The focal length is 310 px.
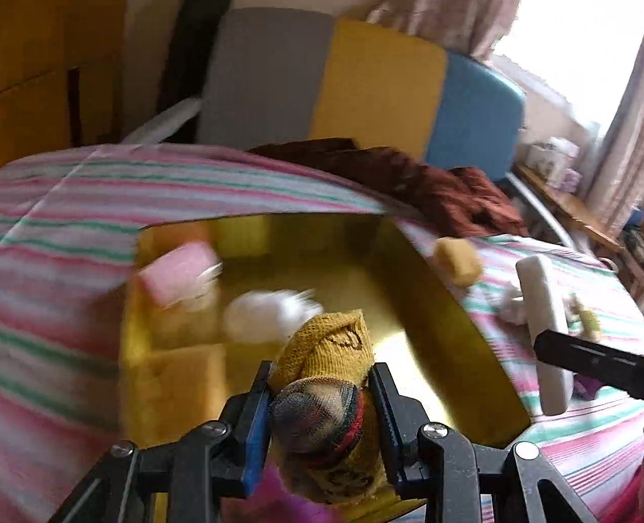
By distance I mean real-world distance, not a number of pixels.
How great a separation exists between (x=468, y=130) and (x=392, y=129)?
28.0cm

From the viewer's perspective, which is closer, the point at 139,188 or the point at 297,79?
the point at 139,188

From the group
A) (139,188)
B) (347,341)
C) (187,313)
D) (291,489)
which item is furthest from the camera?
(139,188)

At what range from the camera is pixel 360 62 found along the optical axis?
2.760 feet

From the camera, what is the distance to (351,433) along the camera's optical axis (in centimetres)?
8.1

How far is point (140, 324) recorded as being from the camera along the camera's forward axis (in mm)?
218

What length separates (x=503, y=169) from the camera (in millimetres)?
1013

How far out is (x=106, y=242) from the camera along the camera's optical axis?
0.992ft

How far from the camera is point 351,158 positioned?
545mm

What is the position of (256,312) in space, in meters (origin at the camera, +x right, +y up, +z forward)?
(-0.051, -0.039, 0.236)

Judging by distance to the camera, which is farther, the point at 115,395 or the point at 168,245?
the point at 168,245

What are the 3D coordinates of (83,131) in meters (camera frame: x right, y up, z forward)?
(-0.861, 0.499, 0.818)

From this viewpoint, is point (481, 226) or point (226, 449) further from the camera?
point (481, 226)

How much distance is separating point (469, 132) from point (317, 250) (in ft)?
2.97

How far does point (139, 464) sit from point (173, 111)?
3.025 feet

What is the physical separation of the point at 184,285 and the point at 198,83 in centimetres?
94.8

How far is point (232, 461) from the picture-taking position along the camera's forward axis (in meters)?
0.07

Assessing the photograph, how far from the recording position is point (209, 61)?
814 mm

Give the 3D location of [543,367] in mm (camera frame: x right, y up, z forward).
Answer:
(123, -55, 134)

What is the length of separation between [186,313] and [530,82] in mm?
1652

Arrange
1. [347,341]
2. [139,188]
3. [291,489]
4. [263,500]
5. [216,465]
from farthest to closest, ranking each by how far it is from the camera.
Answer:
[139,188] > [263,500] > [347,341] > [291,489] > [216,465]

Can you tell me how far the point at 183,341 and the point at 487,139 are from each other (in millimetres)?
1137

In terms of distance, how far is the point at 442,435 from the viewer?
69 mm
